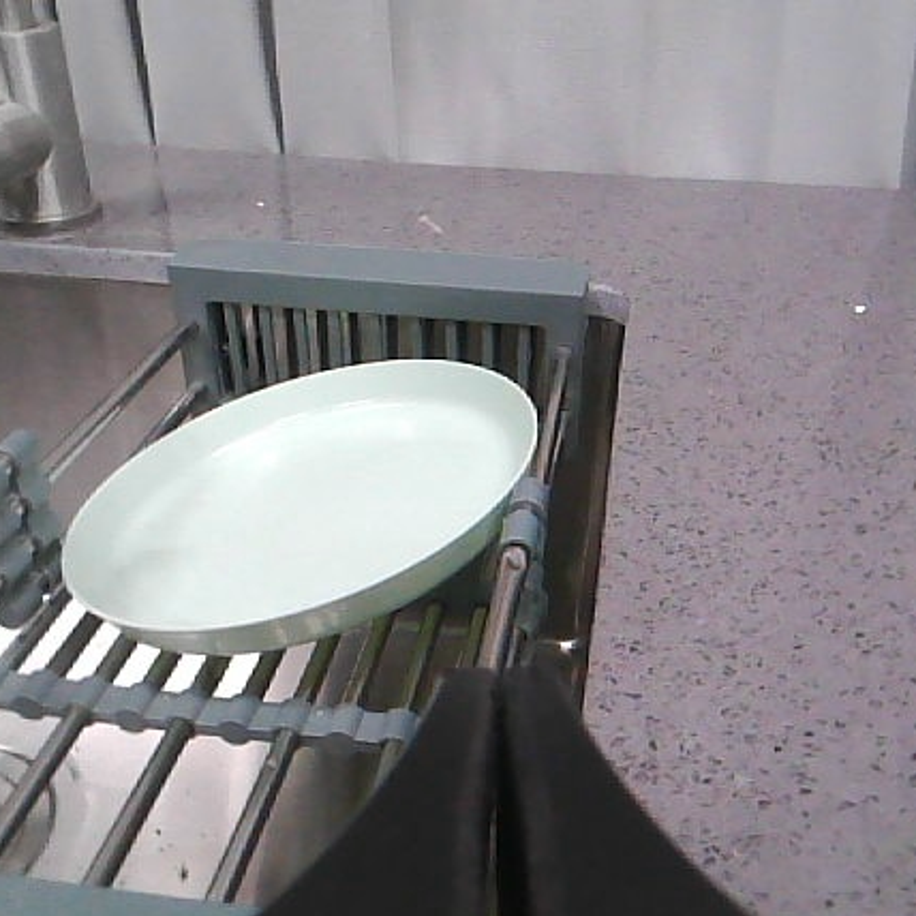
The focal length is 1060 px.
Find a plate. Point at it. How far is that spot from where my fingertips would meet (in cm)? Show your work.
Where the fingertips would meet: pixel (503, 746), depth: about 12.0 cm
Plate: pixel (307, 504), depth: about 41.2 cm
Ahead = object depth - fingertip depth = 41.2 - 12.0 = 29.2 cm
Right of the fingertips: about -7.6 cm
Down from the fingertips: about -2.1 cm
Total distance = sqrt(ahead^2 + right^2 + down^2) = sqrt(29.2^2 + (-7.6)^2 + (-2.1)^2) = 30.2 cm
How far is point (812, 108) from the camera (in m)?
0.584
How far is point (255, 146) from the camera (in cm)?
64.7
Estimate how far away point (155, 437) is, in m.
0.465
